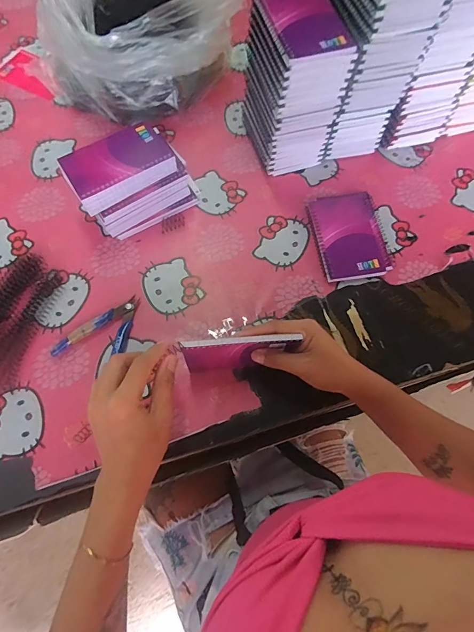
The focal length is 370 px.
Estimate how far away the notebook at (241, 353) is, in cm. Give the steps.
Edges: (179, 349), (303, 338)
Real size ≈ 14.6 cm
Size in the image = sqrt((303 - 179)^2 + (349 - 338)^2) = 124 px
Depth = focal length * real size / size in the image = 370 * 14.6 / 124 = 43.6 cm
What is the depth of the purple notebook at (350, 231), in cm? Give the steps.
Edges: (338, 195), (361, 277)
Real size ≈ 12.3 cm
Size in the image = sqrt((361 - 338)^2 + (277 - 195)^2) = 85 px
Depth = focal length * real size / size in the image = 370 * 12.3 / 85 = 53.5 cm
